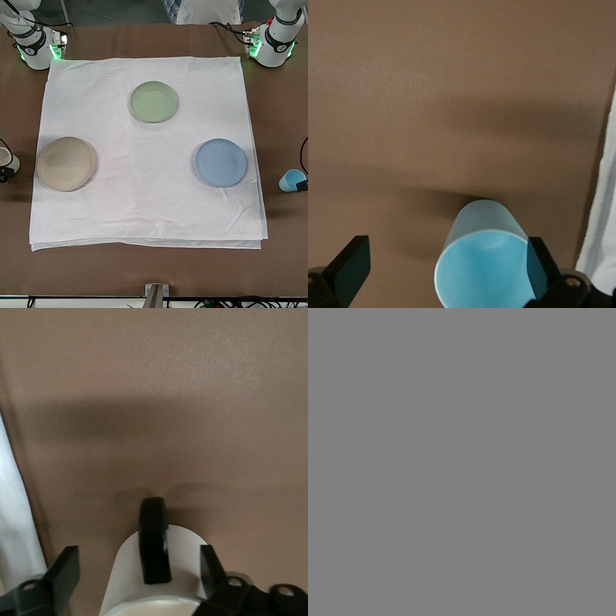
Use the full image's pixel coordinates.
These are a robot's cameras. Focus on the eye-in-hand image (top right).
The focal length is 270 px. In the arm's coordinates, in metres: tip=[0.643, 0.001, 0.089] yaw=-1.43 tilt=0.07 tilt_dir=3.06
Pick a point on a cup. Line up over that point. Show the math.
Cup: at (481, 274)
Going straight down, the gripper lands at: (450, 237)
Error right in the picture ≈ 0.022 m
Error up in the picture ≈ -0.060 m
Picture right, in the arm's axes = (cos(yaw), sin(yaw)) = (cos(-1.43), sin(-1.43)) = (0.140, -0.990)
Picture up, in the arm's axes = (-sin(yaw), cos(yaw)) = (0.990, 0.140)
Move = error right * picture right + error up * picture up = 0.022 * (0.140, -0.990) + (-0.060) * (0.990, 0.140) = (-0.056, -0.030) m
Target = tip + move = (0.643, 0.001) + (-0.056, -0.030) = (0.587, -0.029) m
Distance to move = sqrt((-0.056)^2 + (-0.030)^2) = 0.064 m
Lined up before the move (within 0.02 m)? 0.064 >= 0.02, so no
